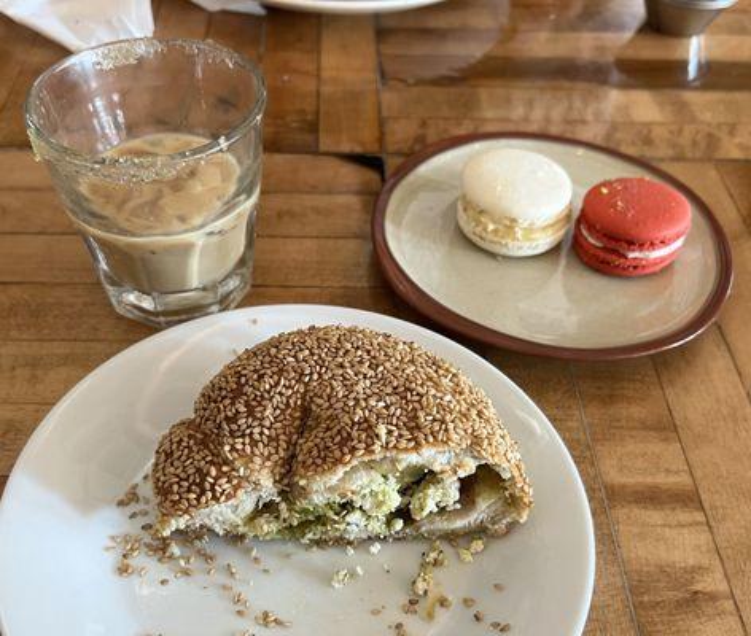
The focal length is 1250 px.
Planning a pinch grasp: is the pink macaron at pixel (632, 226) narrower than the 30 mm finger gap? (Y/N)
N
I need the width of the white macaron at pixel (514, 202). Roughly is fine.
45 mm
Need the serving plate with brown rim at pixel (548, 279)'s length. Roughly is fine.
142 mm
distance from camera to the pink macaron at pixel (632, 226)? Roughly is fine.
492 mm
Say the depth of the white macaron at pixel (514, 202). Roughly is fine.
498 mm
